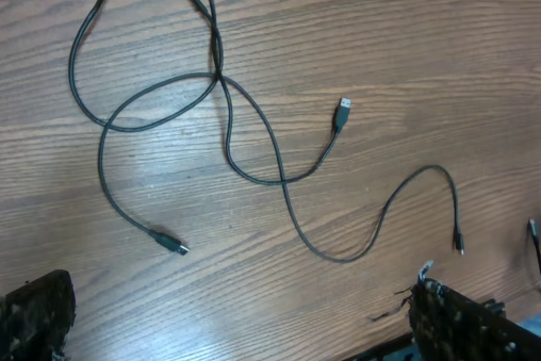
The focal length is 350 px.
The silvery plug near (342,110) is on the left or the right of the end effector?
right
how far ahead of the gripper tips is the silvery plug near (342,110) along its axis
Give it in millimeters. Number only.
373
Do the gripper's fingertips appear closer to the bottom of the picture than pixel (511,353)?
no
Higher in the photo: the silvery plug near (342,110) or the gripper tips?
the silvery plug near (342,110)
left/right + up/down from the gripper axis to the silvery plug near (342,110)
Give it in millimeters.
right 125 and down 58
